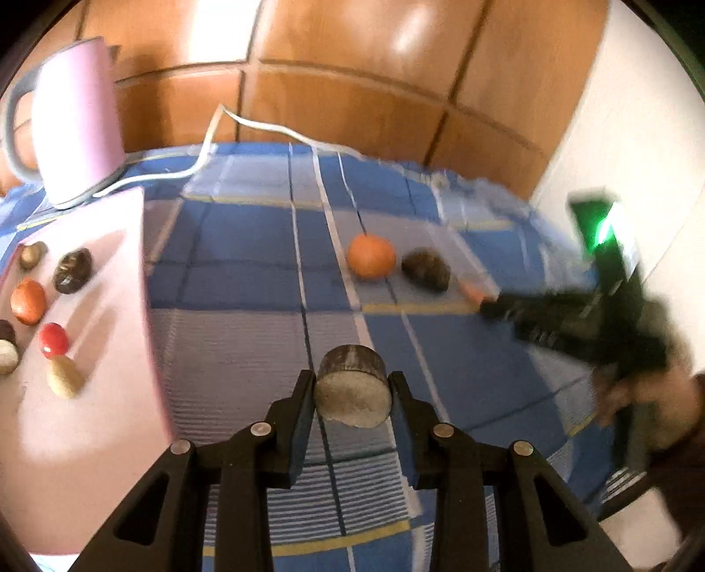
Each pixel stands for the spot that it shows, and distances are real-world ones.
The Euclidean distance from the spot at pixel (403, 325) to the spot at pixel (536, 385) measures 5.4 in.
The estimated depth of the spot at pixel (403, 325) from the camera is 8.1 in.
The estimated depth of the spot at pixel (243, 252) from the camera is 8.5 in.
Of the spot at pixel (279, 187) and the spot at pixel (491, 115), the one in front from the camera's view is the spot at pixel (279, 187).
Of the spot at pixel (455, 147) and the spot at pixel (558, 357), nearest the camera position is the spot at pixel (558, 357).
The estimated distance from the spot at pixel (558, 357) to the spot at pixel (279, 187) is 15.0 in.
The camera's distance to the spot at pixel (536, 385) comes out to 7.5 in.
Measured in 3D, the distance from the spot at pixel (243, 252) to the spot at pixel (455, 147) is 20.3 in.
